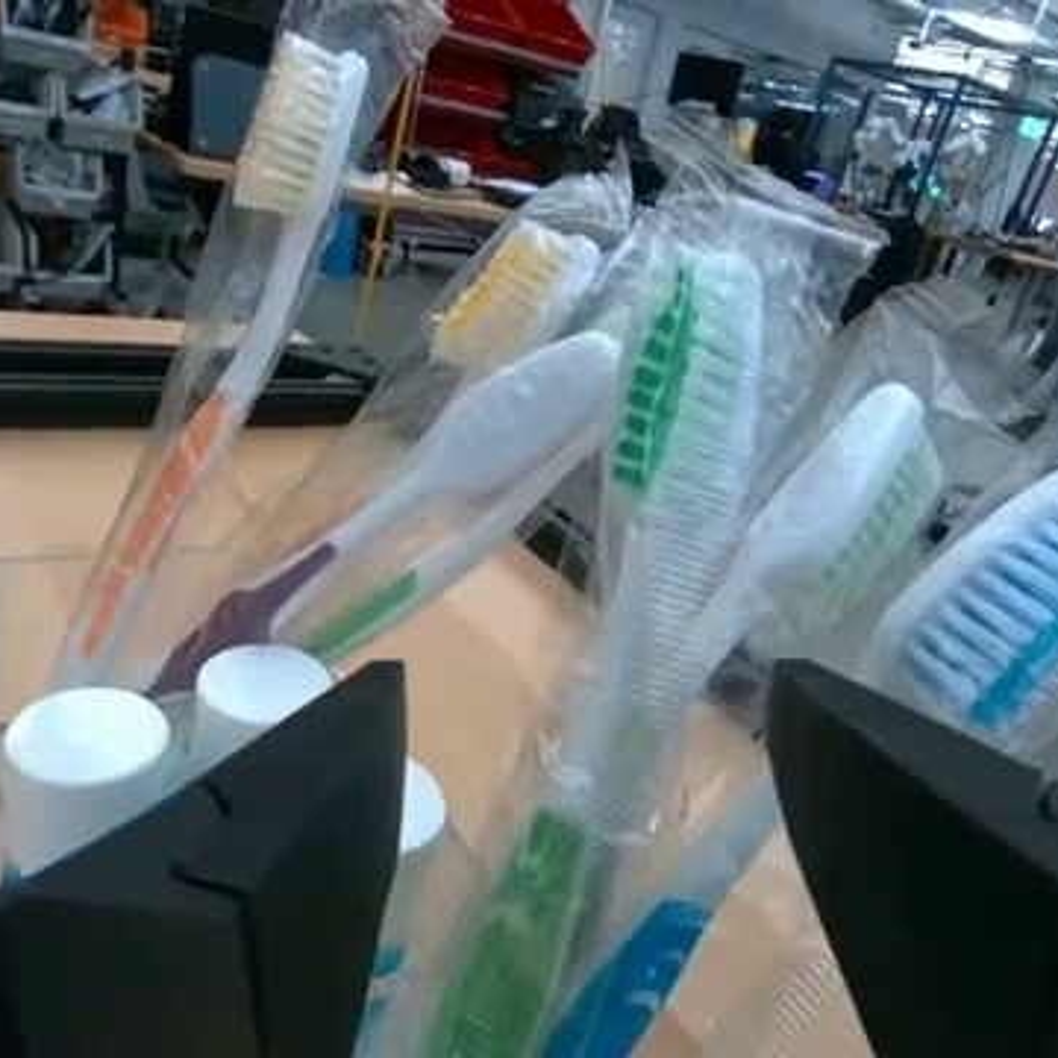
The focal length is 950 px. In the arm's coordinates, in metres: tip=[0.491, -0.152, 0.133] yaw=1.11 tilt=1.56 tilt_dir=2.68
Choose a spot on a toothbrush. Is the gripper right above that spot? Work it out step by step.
Toothbrush: at (521, 412)
Going straight down, the gripper lands at: (586, 696)
Error right in the picture ≈ -0.012 m
Error up in the picture ≈ 0.037 m
Picture right, in the arm's axes = (cos(yaw), sin(yaw)) = (cos(1.11), sin(1.11)) = (0.445, 0.896)
Picture up, in the arm's axes = (-sin(yaw), cos(yaw)) = (-0.896, 0.445)
Move = error right × picture right + error up × picture up = -0.012 × (0.445, 0.896) + 0.037 × (-0.896, 0.445) = (-0.038, 0.006) m
New position = tip + move = (0.491, -0.152) + (-0.038, 0.006) = (0.453, -0.146) m
Distance to move = √((-0.038)² + 0.006²) = 0.038 m
Lined up (within 0.02 m)? 0.038 ≥ 0.02, so no
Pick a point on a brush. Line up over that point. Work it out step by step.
Brush: at (991, 627)
Going straight down, the gripper lands at: (586, 696)
Error right in the picture ≈ 0.039 m
Error up in the picture ≈ -0.005 m (as if seen from straight overhead; perspective puts the point's pixel above the landing spot)
Picture right, in the arm's axes = (cos(yaw), sin(yaw)) = (cos(1.11), sin(1.11)) = (0.445, 0.896)
Picture up, in the arm's axes = (-sin(yaw), cos(yaw)) = (-0.896, 0.445)
Move = error right × picture right + error up × picture up = 0.039 × (0.445, 0.896) + (-0.005) × (-0.896, 0.445) = (0.022, 0.033) m
New position = tip + move = (0.491, -0.152) + (0.022, 0.033) = (0.513, -0.119) m
Distance to move = √(0.022² + 0.033²) = 0.040 m
Lined up to begin with (within 0.02 m)? 0.040 ≥ 0.02, so no
